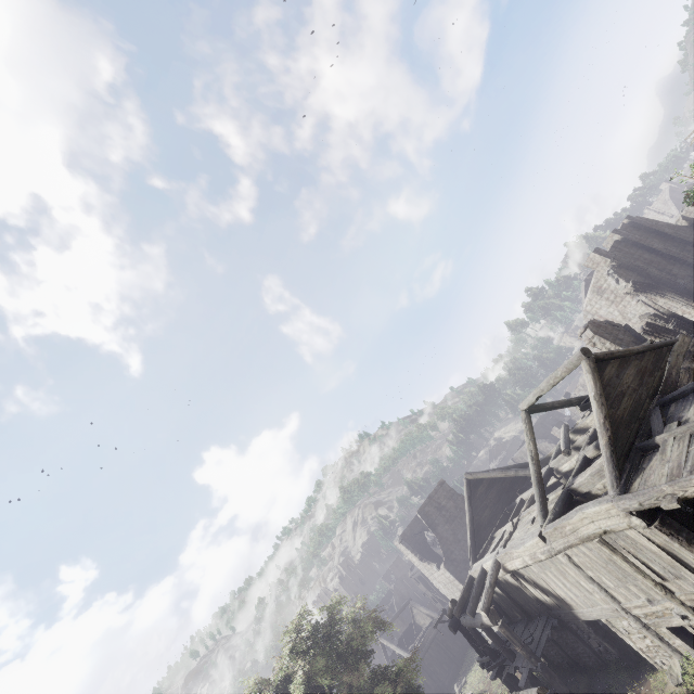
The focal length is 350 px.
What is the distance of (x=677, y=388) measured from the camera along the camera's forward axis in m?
12.4

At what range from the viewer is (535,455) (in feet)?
50.4

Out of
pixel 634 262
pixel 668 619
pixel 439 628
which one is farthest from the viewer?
pixel 439 628

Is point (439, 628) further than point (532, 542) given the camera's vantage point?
Yes

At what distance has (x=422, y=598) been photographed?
68.0 m

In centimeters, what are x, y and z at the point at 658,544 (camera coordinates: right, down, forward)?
(860, 546, 957)

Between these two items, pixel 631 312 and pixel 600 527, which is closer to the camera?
pixel 600 527

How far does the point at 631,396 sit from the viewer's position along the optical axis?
1221 centimetres

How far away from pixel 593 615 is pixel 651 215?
86.0 m

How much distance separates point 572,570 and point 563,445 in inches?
283

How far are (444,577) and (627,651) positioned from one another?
18014 millimetres

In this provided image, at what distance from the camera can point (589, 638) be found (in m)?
14.5

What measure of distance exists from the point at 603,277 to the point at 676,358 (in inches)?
761

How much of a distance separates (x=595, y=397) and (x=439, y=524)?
23.1 meters

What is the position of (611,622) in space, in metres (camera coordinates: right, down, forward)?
(9.82, 10.26, 12.91)

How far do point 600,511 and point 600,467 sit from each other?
2515 mm

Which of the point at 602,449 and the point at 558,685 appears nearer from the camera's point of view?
the point at 602,449

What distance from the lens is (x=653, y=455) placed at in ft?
33.5

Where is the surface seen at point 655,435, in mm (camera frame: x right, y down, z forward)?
(9544, 2734, 10734)

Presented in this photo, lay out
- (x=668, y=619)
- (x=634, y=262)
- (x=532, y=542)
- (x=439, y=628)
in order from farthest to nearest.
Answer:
(x=439, y=628) → (x=634, y=262) → (x=532, y=542) → (x=668, y=619)

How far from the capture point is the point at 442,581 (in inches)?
1193

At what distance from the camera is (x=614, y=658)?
13867mm

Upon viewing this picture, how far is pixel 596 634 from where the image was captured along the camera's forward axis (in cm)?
1388
